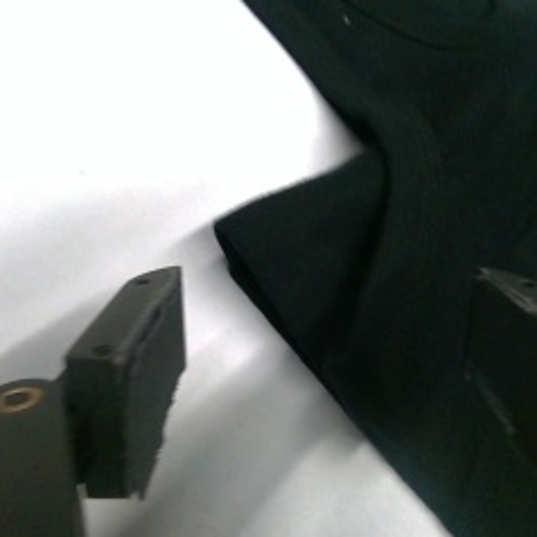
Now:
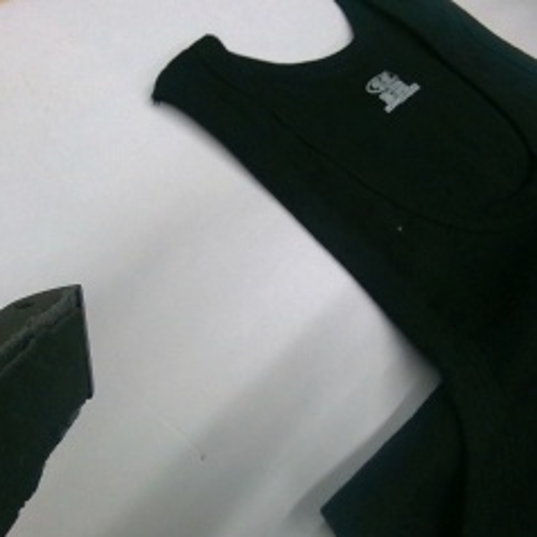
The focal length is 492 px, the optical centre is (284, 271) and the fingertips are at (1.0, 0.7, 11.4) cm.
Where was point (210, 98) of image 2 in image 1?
out of view
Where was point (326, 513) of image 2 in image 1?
[222, 224]
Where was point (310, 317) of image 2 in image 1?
[247, 84]
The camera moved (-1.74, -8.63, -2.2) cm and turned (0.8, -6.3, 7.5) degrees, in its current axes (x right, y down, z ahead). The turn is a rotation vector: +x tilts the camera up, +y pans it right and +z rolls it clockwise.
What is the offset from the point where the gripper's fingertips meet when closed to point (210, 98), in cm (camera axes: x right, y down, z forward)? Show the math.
Same point in image 1: out of view, so can't triangulate
Depth ~ 25.0 cm
Right of the camera = (x - centre x) * depth / focal length = (210 - 284) * 25.0 / 492 = -3.8 cm
Down from the camera = (y - centre y) * depth / focal length = (98 - 271) * 25.0 / 492 = -8.8 cm
Offset = (right, down, depth) - fingertips = (-3.8, -8.8, 25.0) - (1.0, 0.7, 11.4) = (-4.8, -9.5, 13.6) cm
Between the fingers? no
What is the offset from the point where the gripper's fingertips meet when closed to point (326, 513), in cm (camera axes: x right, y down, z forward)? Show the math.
Same point in image 1: (222, 224)
Lens distortion: small
Corrected for the turn = (222, 224) rotated by (-0.8, 6.3, -7.5) degrees = (271, 236)
Disparity in y = 236 - 513 = -277 px
Pixels from centre = 236 - 271 = -35 px
Depth = (focal length * move down - pixels from centre * move ahead) / disparity = (492 * (-8.63) - (-35) * (-2.2)) / (-277) = (-4245.96 - 77) / (-277) = -4322.96 / (-277) = 15.6 cm
Right of the camera = (x - centre x) * depth / focal length = (326 - 284) * 15.6 / 492 = 1.3 cm
Down from the camera = (y - centre y) * depth / focal length = (513 - 271) * 15.6 / 492 = 7.7 cm
Offset = (right, down, depth) - fingertips = (1.3, 7.7, 15.6) - (1.0, 0.7, 11.4) = (0.3, 7.0, 4.2) cm
Between the fingers? no
